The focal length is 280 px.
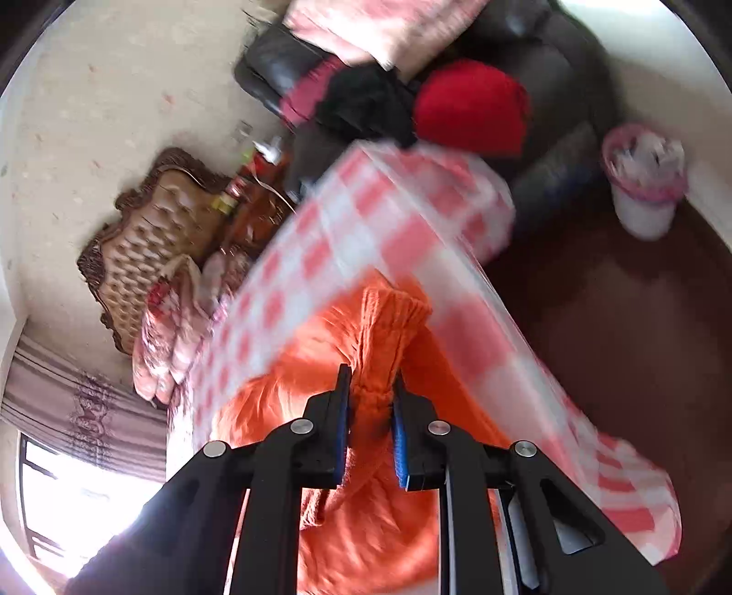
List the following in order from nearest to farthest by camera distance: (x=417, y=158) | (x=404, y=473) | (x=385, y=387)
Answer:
(x=404, y=473)
(x=385, y=387)
(x=417, y=158)

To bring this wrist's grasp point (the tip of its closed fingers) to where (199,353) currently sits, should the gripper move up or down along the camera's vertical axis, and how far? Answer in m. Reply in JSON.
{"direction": "down", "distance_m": 0.244}

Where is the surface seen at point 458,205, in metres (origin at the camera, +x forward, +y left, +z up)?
(0.484, -0.168, 0.185)

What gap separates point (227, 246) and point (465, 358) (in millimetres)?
1247

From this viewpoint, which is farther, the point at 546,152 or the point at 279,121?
the point at 279,121

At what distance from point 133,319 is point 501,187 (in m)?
2.63

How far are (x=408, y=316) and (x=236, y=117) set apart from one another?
5.009 ft

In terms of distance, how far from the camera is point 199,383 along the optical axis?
2.250 feet

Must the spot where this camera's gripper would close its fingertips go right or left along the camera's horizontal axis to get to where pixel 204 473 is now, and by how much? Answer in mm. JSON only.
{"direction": "left", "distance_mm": 44}

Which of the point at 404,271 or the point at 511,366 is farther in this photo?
the point at 404,271

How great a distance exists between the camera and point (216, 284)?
1.42 metres

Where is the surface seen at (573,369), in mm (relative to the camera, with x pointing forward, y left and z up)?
(595, -554, -175)

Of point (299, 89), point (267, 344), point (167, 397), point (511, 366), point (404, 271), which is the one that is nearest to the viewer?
point (511, 366)

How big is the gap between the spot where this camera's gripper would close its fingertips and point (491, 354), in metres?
0.09

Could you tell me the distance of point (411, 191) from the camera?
11.37 inches

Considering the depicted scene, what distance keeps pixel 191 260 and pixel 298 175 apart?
4.083ft

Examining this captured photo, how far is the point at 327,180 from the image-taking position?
0.45m

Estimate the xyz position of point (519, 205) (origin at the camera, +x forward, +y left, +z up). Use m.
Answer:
(0.606, -0.381, 0.250)

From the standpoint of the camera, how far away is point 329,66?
641 millimetres

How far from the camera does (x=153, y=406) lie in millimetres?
2197

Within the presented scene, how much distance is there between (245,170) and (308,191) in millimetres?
774

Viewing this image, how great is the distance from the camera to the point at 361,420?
0.333ft

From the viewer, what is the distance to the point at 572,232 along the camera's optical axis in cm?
67.9

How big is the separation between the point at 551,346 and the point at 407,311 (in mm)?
750

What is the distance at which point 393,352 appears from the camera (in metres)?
0.11

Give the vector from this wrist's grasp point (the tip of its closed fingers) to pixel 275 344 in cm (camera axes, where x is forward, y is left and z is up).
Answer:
(24.9, 13.1, -2.0)

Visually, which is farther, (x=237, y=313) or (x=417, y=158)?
(x=237, y=313)
